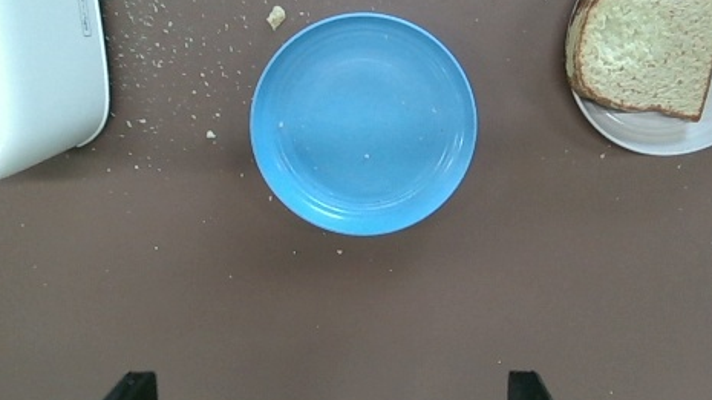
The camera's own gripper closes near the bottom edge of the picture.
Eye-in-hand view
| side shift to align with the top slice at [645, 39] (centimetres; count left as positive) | -23.7 |
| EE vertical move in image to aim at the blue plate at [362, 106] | up |
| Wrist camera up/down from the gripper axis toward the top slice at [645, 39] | up |
